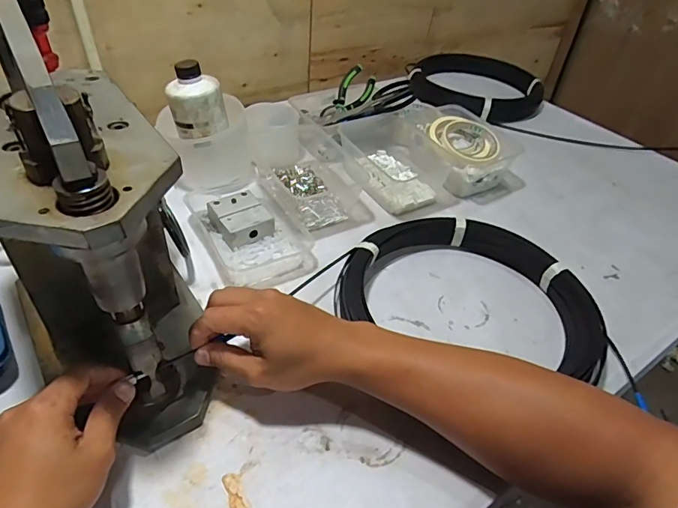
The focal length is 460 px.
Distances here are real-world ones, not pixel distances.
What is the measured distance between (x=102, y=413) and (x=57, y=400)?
3.7cm

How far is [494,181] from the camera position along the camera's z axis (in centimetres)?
71.9

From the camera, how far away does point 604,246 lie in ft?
2.074

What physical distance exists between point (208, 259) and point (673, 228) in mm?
654

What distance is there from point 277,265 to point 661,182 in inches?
26.44

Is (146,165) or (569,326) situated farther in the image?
(569,326)

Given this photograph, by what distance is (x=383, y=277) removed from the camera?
1.885 feet

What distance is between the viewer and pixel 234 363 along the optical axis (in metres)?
0.385

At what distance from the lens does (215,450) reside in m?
0.390

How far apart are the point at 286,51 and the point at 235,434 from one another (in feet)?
2.745

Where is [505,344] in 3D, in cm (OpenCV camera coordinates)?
(18.3, 10.0, 50.4)

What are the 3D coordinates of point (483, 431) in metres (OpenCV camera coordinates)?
(0.111, 0.136, 0.351)

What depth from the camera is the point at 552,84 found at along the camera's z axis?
155.7cm

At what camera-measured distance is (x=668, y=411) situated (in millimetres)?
1276

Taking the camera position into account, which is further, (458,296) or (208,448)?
(458,296)

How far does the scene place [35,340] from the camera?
442 millimetres

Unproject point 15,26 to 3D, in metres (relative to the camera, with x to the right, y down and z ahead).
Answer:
(-0.209, -0.147, 0.295)

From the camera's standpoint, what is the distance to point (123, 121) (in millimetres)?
357

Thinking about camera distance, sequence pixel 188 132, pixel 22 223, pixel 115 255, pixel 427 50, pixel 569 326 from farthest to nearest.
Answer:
1. pixel 427 50
2. pixel 188 132
3. pixel 569 326
4. pixel 115 255
5. pixel 22 223

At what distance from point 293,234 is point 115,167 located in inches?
12.40

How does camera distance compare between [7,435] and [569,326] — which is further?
[569,326]

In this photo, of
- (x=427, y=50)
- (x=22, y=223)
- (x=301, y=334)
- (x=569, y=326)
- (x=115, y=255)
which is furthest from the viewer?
(x=427, y=50)

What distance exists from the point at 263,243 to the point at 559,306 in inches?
14.51
